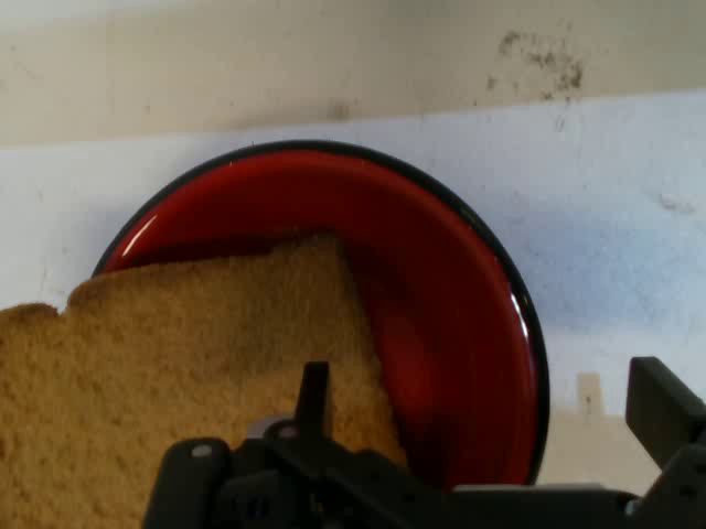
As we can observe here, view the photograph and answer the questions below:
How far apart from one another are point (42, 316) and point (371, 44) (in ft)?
0.53

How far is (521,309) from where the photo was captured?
205mm

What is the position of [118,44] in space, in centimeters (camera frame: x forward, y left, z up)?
(29.8, 10.4, 9.7)

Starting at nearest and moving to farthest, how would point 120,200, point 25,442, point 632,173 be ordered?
point 25,442, point 632,173, point 120,200

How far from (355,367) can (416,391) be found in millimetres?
33

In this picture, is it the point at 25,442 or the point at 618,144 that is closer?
the point at 25,442

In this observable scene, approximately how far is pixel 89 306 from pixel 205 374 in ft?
0.14

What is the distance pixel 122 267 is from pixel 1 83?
0.15 metres

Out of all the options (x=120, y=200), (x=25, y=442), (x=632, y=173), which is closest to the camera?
(x=25, y=442)

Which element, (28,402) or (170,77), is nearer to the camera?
(28,402)

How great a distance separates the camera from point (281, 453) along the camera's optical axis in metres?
0.12

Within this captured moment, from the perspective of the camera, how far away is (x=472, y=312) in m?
0.22

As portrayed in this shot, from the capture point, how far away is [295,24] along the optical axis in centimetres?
27.9

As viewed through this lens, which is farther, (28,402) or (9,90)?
(9,90)

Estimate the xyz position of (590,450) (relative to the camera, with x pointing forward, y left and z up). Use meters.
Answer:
(0.234, -0.083, -0.065)

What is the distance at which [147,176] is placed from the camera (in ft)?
0.95

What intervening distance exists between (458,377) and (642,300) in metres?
0.07

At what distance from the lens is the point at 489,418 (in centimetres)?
22.0

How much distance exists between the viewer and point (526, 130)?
0.25 m

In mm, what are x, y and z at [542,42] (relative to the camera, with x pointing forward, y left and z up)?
(254, -71, 84)

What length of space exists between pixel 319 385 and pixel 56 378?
0.308 feet

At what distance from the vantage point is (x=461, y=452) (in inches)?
9.12

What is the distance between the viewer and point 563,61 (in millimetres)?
252
